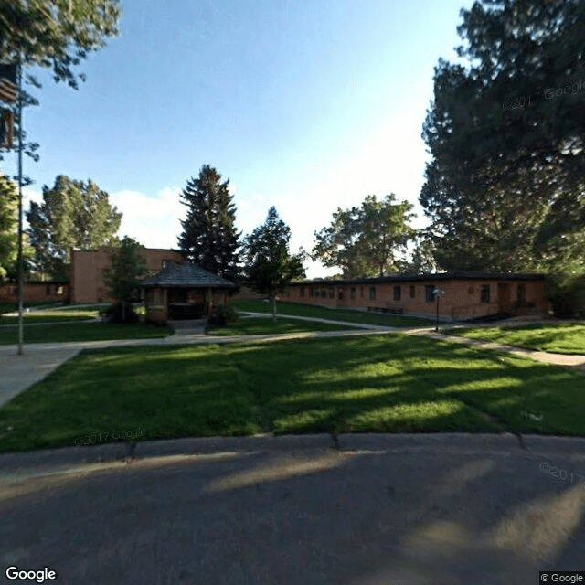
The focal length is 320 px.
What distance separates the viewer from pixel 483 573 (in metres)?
2.23

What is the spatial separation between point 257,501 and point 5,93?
11.4m

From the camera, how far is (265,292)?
1791 cm

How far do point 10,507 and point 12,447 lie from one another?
133 cm

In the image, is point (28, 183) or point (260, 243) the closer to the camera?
point (28, 183)

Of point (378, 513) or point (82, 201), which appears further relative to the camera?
point (82, 201)

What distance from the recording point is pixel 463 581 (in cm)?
215

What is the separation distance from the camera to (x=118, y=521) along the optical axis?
8.82ft

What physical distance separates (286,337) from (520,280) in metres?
19.8

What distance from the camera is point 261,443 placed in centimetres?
415

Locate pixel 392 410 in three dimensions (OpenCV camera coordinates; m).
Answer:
(1.64, 1.94, 5.17)

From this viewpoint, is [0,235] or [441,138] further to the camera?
[441,138]

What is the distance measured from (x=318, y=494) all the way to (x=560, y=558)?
1913 mm

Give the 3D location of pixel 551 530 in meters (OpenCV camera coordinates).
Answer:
(2.20, 2.02, 2.68)

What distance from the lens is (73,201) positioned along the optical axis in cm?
5075

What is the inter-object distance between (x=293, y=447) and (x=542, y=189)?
60.6 feet

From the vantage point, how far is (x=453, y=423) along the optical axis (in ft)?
15.6

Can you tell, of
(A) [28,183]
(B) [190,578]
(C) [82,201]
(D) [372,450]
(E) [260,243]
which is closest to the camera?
(B) [190,578]

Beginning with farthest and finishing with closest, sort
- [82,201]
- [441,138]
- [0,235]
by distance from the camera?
[82,201] → [441,138] → [0,235]

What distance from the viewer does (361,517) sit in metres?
2.78

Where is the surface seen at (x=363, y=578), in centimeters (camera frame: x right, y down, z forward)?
(48, 195, 216)

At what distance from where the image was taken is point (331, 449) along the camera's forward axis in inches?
159

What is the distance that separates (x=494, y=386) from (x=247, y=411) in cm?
524
